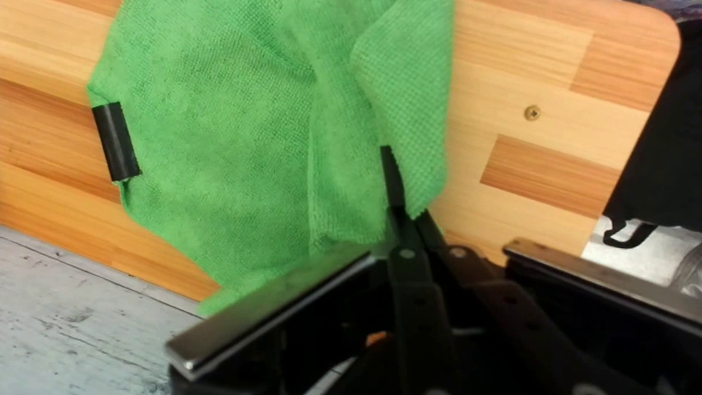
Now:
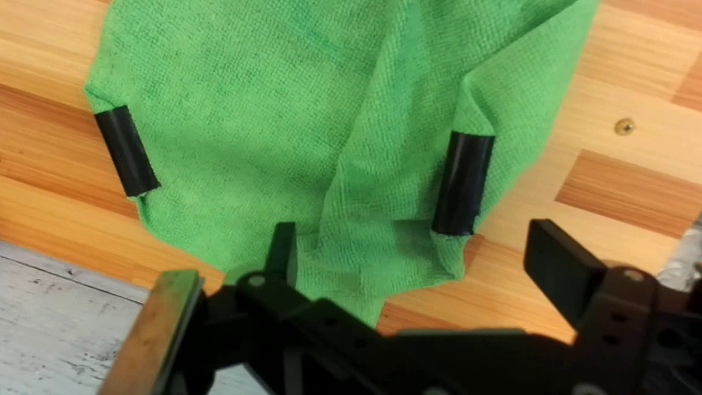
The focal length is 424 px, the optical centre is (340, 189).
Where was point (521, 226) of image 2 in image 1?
[454, 207]
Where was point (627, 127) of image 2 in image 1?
[534, 113]
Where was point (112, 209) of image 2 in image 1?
[100, 195]
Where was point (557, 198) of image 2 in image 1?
[481, 180]
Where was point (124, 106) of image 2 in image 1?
[117, 102]
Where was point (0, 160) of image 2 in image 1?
[10, 150]
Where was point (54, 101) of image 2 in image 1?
[62, 99]
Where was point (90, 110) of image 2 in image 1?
[89, 105]
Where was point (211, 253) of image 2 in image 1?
[181, 235]
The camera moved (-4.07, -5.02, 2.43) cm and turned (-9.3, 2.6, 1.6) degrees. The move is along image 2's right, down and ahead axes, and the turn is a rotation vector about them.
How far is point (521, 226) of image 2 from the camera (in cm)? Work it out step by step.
Same point in image 1: (454, 207)
Lens distortion: small
Corrected for the turn = (454, 207) rotated by (9.3, -2.6, -1.6) degrees = (434, 135)
Parallax in y = 135 - 226 = -91 px
Pixels from centre = 135 - 189 = -54 px
Depth = (focal length * move down - pixels from centre * move ahead) / parallax = (424 * (-5.02) - (-54) * 2.43) / (-91) = (-2128.48 - (-131.22)) / (-91) = -1997.26 / (-91) = 21.9 cm
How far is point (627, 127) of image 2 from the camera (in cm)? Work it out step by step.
Same point in image 1: (534, 113)
Lens distortion: small
Corrected for the turn = (534, 113) rotated by (9.3, -2.6, -1.6) degrees = (516, 36)
Parallax in x = 516 - 627 = -111 px
Pixels from centre = 516 - 340 = 176 px
Depth = (focal length * move right - pixels from centre * move ahead) / parallax = (424 * (-4.07) - 176 * 2.43) / (-111) = (-1725.68 - 427.68) / (-111) = -2153.36 / (-111) = 19.4 cm
